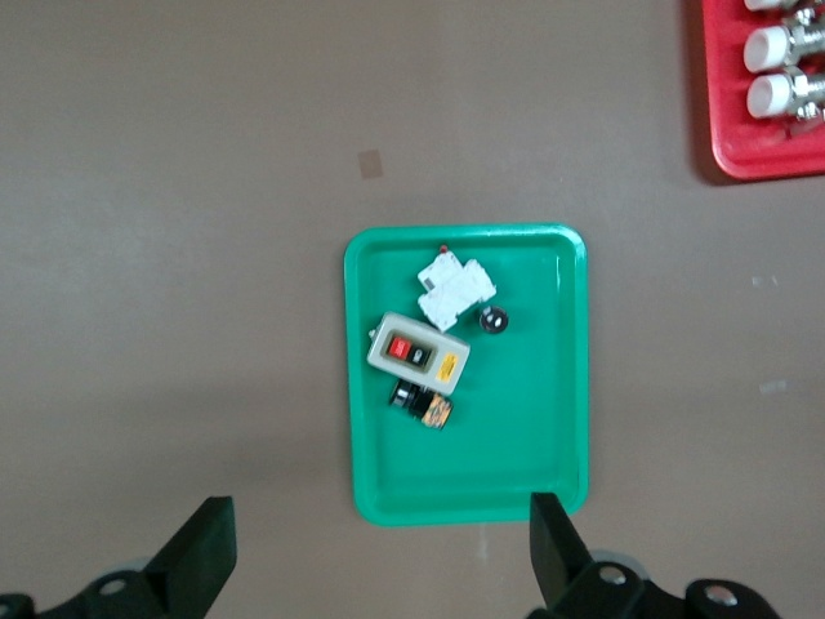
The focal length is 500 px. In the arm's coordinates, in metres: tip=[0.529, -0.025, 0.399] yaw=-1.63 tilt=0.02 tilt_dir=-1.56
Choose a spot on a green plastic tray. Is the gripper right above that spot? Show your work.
Green plastic tray: at (511, 441)
Where the gripper would land: (401, 346)
Offset right in the image ≈ 0.123 m
Offset up in the image ≈ -0.123 m
Image right, in the arm's axes = (cos(yaw), sin(yaw)) = (cos(-1.63), sin(-1.63)) = (-0.059, -0.998)
Image up, in the arm's axes = (-sin(yaw), cos(yaw)) = (0.998, -0.059)
Move = offset right * image right + offset up * image up = 0.123 * (-0.059, -0.998) + (-0.123) * (0.998, -0.059) = (-0.130, -0.115) m
New position = tip + move = (0.529, -0.025) + (-0.130, -0.115) = (0.399, -0.140) m
Distance to move = sqrt((-0.130)^2 + (-0.115)^2) = 0.174 m
Lined up (within 0.02 m)? 0.174 >= 0.02, so no
